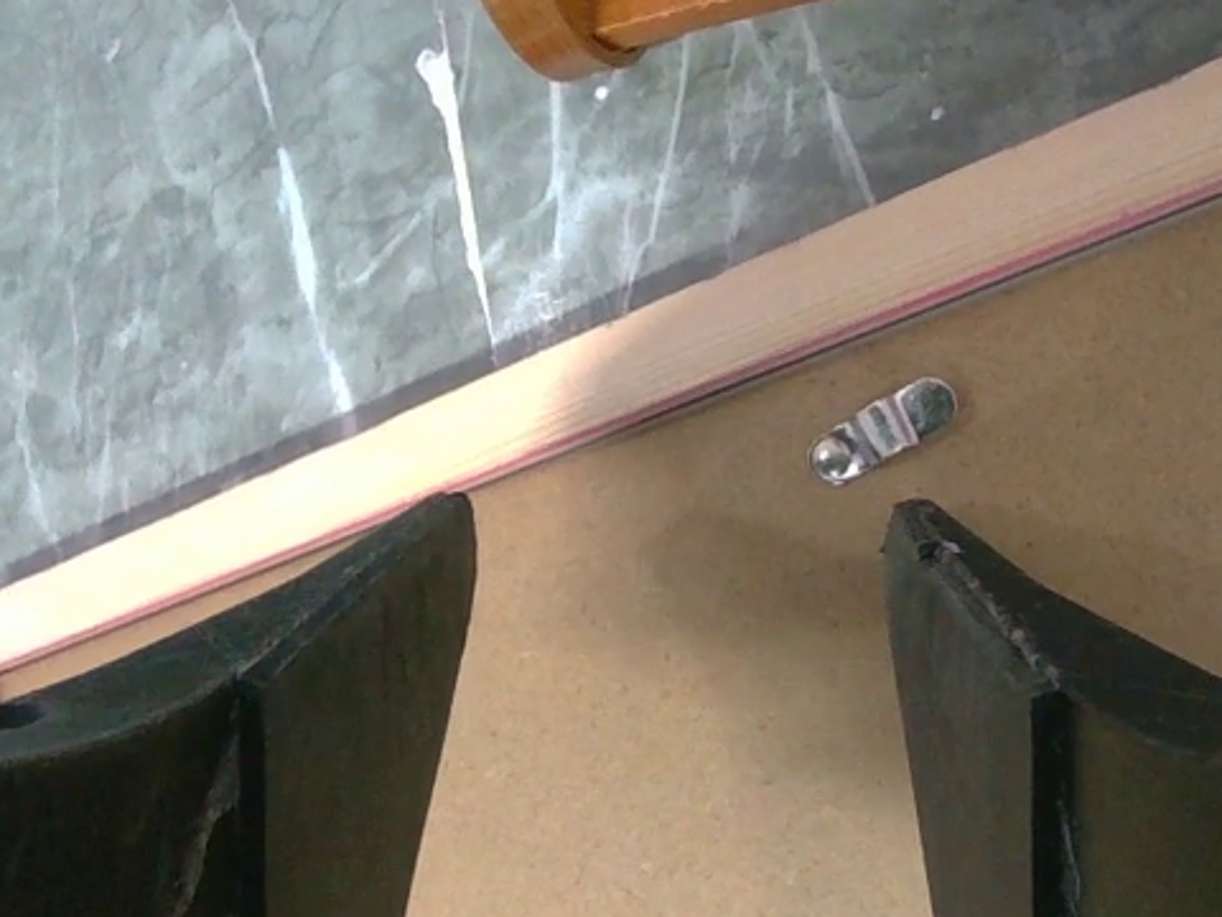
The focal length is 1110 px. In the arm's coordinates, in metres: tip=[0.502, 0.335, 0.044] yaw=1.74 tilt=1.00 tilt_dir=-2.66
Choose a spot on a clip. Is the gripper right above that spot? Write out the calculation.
Clip: pixel (882, 429)
Where the gripper would land: (743, 514)
Gap right in the picture ~ 0.023 m
Gap up in the picture ~ 0.013 m
Picture right, in the arm's axes = (cos(yaw), sin(yaw)) = (cos(1.74), sin(1.74)) = (-0.168, 0.986)
Picture up, in the arm's axes = (-sin(yaw), cos(yaw)) = (-0.986, -0.168)
Move = gap right * picture right + gap up * picture up = 0.023 * (-0.168, 0.986) + 0.013 * (-0.986, -0.168) = (-0.017, 0.020) m
Goal = tip + move = (0.502, 0.335) + (-0.017, 0.020) = (0.485, 0.355) m
Distance to move = sqrt((-0.017)**2 + 0.020**2) = 0.026 m
Lined up (within 0.02 m)? 0.026 >= 0.02, so no
